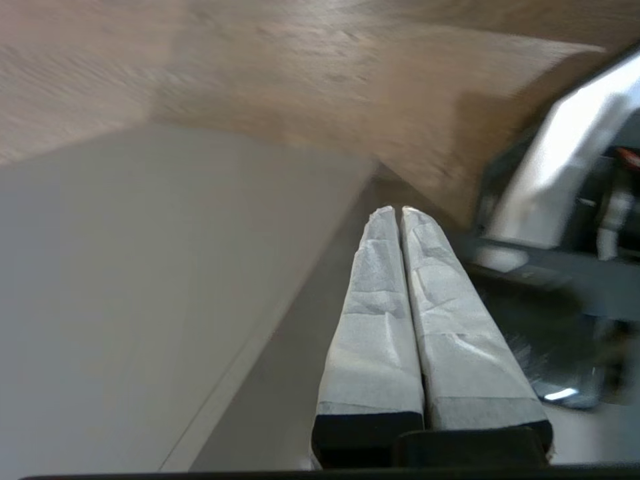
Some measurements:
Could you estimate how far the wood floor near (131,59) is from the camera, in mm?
1054 mm
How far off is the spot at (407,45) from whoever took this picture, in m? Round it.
0.85 m
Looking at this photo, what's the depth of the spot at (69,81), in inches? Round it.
45 in
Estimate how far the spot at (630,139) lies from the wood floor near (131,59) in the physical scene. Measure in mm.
1034 mm
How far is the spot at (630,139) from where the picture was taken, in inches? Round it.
23 in
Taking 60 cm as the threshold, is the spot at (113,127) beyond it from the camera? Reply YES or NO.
YES
